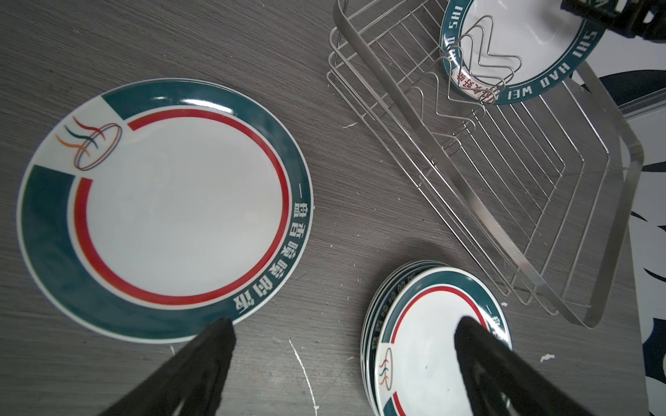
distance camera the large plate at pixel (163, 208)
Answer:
around 7.9 in
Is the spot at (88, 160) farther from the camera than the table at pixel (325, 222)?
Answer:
no
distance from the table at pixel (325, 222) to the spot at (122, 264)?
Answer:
around 7.1 in
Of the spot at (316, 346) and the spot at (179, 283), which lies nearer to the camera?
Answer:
the spot at (179, 283)
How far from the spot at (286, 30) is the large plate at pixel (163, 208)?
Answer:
around 9.8 in
